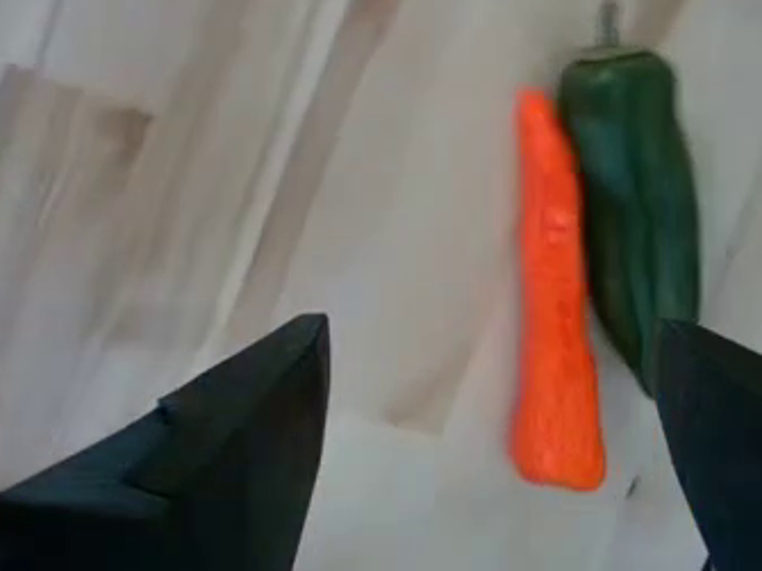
<question>From this vantage point, how far off is the dark green pepper near x=638, y=219? Roughly is fine.</question>
<answer>~254 mm</answer>
<question>how far do I still have to push forward to be even with the orange carrot near x=553, y=301
Roughly is fine.</question>
<answer>~138 mm</answer>
<question>what's the side-to-side gap from the fingers to the dark green pepper near x=638, y=219
Roughly is fine.</question>
<answer>58 mm right</answer>
<question>State the lateral offset of the orange carrot near x=553, y=301 with respect to the gripper tips. Roughly is fine.</question>
<answer>30 mm right</answer>
